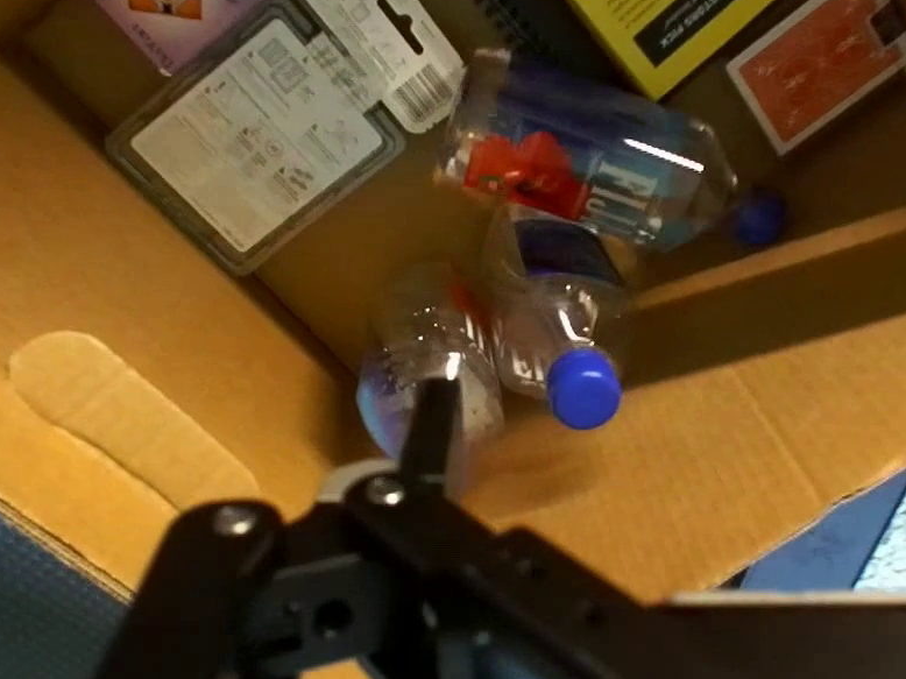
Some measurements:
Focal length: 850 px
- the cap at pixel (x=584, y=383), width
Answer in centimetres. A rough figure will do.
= 3
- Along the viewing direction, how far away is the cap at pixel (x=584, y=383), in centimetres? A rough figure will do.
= 35
